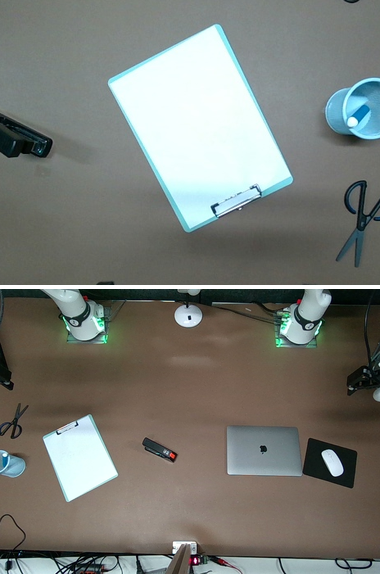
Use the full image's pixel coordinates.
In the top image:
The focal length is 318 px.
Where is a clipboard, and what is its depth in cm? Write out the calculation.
Location: (202, 126)
Edges: (146, 157), (256, 102)
Span in the image = √((256 - 146)² + (157 - 102)²) = 123 px
Actual span ≈ 22.2 cm
Depth = focal length · actual span / span in the image = 318 · 22.2 / 123 = 57.4 cm
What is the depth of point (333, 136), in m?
0.57
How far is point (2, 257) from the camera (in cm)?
60.1
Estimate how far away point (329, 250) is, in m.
0.59
